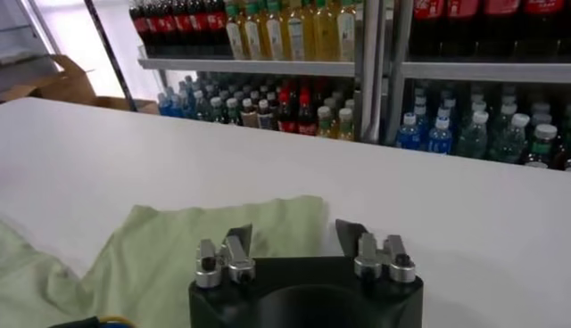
Q1. Checking: how far is point (197, 217) from my camera right now? A rough figure will do.
A1. 250 millimetres

Q2. Is the distance from the camera to point (142, 311) greater than the distance to point (284, 162)? True or false?
A2. false

Q3. Quick one: depth of point (557, 73)? A rough figure will do.
A3. 591 millimetres

Q4. Tell me how far into the scene point (74, 283) sits, measured from the camera. A rough figure will do.
A4. 209 millimetres

Q5. What is the true 3D distance from point (74, 283) to point (179, 45)? A rough figure will do.
A5. 1010 millimetres

